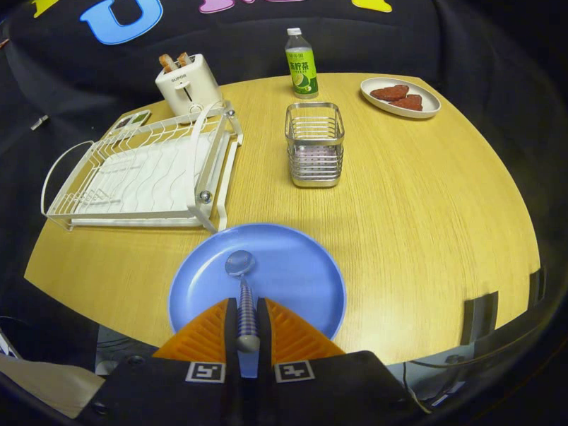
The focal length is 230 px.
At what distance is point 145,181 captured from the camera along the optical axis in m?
0.398

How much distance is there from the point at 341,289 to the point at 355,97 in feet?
1.642

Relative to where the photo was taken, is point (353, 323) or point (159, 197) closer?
point (353, 323)

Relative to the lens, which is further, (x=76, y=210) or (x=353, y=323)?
(x=76, y=210)

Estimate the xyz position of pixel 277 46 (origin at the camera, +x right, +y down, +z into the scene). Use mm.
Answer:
(8, -616, 566)

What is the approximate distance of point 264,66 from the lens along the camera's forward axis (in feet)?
2.078

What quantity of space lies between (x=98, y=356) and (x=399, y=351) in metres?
1.266

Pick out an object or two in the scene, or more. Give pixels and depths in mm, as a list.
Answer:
- table (427,215): 280 mm

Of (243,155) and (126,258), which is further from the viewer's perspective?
(243,155)

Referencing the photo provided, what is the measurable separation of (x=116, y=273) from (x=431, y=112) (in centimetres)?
70.0

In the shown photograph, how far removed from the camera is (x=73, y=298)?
0.271 metres

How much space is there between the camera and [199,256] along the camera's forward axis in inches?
10.89

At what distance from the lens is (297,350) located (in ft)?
0.274

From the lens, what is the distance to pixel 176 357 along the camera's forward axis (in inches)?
2.71

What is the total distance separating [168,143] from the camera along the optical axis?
18.20 inches

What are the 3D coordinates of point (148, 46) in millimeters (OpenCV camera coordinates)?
(-428, -662, 479)

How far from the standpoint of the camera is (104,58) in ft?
1.510

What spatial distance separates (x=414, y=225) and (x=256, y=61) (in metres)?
0.730
